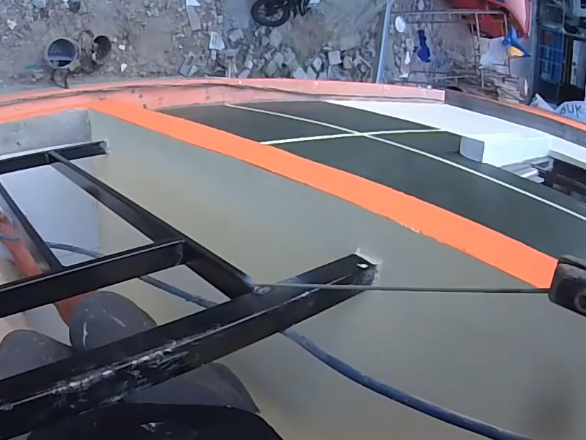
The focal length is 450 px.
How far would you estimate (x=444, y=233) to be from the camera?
456mm

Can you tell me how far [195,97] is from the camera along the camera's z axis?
70.00 inches

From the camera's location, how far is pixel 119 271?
461 mm

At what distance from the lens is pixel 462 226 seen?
46.3 centimetres

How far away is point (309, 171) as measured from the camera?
596mm

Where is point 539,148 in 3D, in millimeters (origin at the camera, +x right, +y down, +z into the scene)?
(1219, -365, 1919)

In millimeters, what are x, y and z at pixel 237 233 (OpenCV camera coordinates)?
(-76, 18, 615)

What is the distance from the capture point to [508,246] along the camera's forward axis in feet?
1.43

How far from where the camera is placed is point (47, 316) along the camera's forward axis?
3.424 feet

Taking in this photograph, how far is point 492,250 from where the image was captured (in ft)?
1.40

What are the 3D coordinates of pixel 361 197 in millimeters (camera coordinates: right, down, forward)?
(82, -27, 527)

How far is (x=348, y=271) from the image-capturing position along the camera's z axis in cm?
48.6
